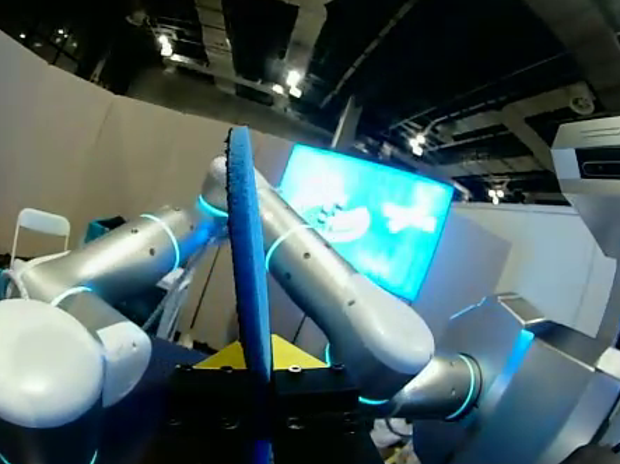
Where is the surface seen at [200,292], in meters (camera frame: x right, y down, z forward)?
(-0.862, 0.496, 2.221)

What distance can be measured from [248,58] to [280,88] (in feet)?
3.52

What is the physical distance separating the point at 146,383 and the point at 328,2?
461.9cm

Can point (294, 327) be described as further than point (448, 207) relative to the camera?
Yes

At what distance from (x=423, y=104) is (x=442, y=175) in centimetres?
238.3

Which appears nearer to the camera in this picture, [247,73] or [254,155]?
[254,155]

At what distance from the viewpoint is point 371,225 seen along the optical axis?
1.64m

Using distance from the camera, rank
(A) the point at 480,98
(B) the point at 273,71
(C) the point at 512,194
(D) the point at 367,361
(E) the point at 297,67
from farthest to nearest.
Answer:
(C) the point at 512,194, (B) the point at 273,71, (E) the point at 297,67, (A) the point at 480,98, (D) the point at 367,361

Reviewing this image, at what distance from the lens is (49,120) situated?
5.316 ft

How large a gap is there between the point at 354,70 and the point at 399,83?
0.87 metres

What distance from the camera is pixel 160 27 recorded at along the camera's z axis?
452.8 cm

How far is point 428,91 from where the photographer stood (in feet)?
15.65

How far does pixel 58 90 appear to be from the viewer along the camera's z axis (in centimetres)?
158.0

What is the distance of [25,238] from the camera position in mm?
1716

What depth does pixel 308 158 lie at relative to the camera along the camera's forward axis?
1.84m

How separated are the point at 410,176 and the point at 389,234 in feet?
1.10

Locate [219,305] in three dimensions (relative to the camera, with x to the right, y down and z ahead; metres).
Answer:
(-0.714, 0.594, 2.236)

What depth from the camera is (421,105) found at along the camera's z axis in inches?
207.61

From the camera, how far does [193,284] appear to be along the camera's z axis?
2212 millimetres

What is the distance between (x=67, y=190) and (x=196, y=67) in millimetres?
5310

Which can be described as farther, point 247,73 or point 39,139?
point 247,73

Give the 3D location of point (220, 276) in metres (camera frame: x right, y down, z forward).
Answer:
(-0.695, 0.351, 2.229)

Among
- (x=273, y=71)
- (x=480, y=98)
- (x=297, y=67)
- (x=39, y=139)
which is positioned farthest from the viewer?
(x=273, y=71)
